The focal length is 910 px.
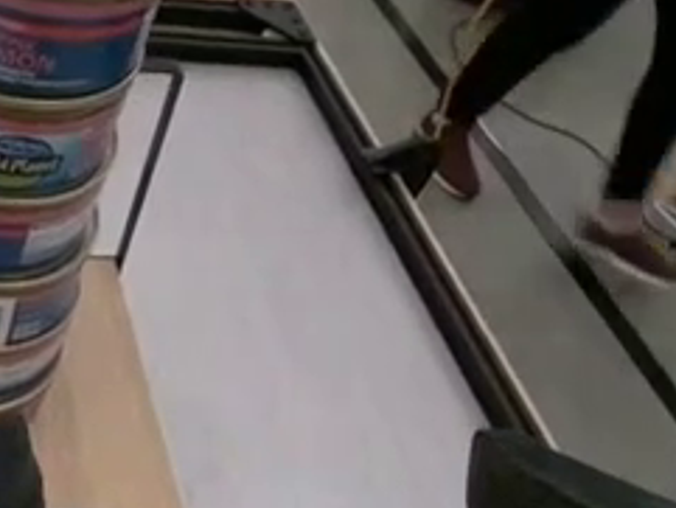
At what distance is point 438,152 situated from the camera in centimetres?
77.2

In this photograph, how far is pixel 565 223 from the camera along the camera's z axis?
8.206 ft

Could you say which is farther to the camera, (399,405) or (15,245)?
(399,405)

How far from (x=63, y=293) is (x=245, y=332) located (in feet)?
0.792

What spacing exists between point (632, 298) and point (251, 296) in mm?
1926

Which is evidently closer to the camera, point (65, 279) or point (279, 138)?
point (65, 279)

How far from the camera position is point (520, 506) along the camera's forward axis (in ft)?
0.316

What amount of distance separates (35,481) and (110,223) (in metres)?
0.526

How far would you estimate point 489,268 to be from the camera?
223.5cm

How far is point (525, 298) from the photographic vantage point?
2202 mm

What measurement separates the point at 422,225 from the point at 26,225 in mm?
444

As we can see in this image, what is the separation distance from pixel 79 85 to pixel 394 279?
1.400ft

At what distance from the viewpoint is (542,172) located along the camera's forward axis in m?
2.629

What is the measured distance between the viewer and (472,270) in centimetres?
220.1

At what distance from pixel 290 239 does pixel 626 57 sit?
116.58 inches

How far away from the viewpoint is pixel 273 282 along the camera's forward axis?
625 mm

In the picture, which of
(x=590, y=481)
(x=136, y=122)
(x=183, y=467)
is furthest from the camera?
(x=136, y=122)

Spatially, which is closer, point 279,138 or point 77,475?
point 77,475

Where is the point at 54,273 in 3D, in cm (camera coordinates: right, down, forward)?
(-10.8, 0.7, 33.4)

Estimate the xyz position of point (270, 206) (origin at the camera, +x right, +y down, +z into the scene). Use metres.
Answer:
(-0.052, -0.035, 0.681)

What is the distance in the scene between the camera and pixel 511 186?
2522mm

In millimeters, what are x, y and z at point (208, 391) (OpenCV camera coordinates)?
(-78, 82, 536)

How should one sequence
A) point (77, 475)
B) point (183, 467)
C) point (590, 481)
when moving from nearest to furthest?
point (590, 481) → point (77, 475) → point (183, 467)
